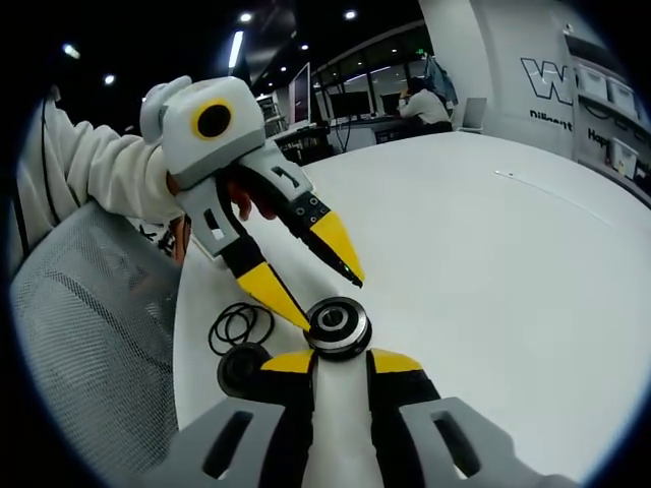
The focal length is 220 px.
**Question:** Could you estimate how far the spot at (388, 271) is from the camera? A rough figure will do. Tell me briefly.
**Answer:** About 18 cm from the camera.

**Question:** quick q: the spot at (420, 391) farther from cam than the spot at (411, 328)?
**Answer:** no

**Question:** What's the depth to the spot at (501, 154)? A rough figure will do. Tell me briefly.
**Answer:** Roughly 44 cm from the viewpoint.

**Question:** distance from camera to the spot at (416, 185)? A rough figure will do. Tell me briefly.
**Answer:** Depth: 32 cm.

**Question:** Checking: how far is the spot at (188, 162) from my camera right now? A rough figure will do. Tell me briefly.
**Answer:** The camera is 10 cm from the spot at (188, 162).

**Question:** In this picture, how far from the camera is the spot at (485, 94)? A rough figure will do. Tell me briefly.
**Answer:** 130 cm, roughly.

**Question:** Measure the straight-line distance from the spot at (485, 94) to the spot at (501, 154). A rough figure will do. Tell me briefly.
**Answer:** Approximately 182 cm.

